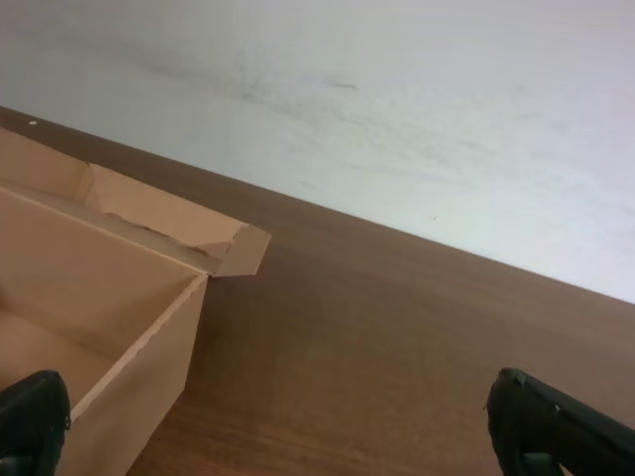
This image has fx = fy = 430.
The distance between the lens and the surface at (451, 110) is 0.561 meters.
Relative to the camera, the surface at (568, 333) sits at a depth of 0.519 meters.
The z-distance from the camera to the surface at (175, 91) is 0.589 meters.
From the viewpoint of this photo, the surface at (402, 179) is 0.608 meters away.
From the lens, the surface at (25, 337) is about 0.284 meters away.
